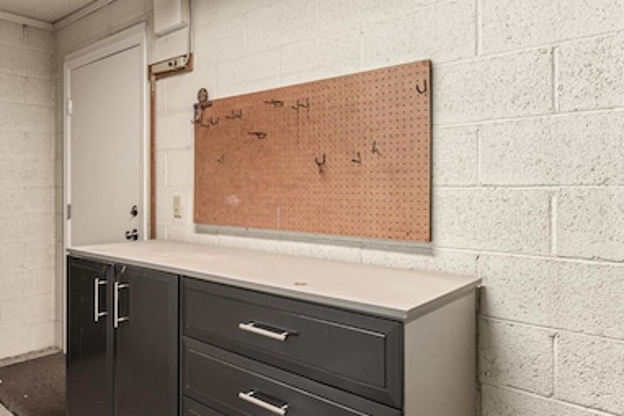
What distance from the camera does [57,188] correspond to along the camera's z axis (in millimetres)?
3748

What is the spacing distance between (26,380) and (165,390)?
191 centimetres

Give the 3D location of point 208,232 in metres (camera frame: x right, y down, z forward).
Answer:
(-0.55, 0.13, 2.60)

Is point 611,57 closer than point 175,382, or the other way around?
point 611,57

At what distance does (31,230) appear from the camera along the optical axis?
12.0 ft

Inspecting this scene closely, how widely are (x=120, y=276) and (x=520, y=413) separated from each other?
1513 mm

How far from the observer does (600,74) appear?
1529 millimetres

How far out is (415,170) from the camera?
184 cm

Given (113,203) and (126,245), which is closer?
(126,245)

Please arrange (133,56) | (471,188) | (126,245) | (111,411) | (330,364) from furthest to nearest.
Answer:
(133,56), (126,245), (111,411), (471,188), (330,364)

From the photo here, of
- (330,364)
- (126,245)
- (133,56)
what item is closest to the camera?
(330,364)

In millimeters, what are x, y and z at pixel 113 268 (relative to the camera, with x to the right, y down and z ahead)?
(-842, 255, 2065)

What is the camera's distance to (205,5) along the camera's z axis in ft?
8.45

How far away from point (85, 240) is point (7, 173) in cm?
81

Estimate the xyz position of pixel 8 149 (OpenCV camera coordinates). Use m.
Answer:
(-2.25, -0.44, 3.50)

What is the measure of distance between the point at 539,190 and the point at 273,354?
0.95m

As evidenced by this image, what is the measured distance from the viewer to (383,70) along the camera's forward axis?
6.29ft

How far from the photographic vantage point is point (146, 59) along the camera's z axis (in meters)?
2.92

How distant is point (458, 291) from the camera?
1.59m

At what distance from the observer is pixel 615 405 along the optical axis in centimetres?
154

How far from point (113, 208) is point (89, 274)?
3.53 feet

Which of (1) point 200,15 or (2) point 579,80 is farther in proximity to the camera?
(1) point 200,15

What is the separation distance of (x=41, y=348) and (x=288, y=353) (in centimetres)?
310
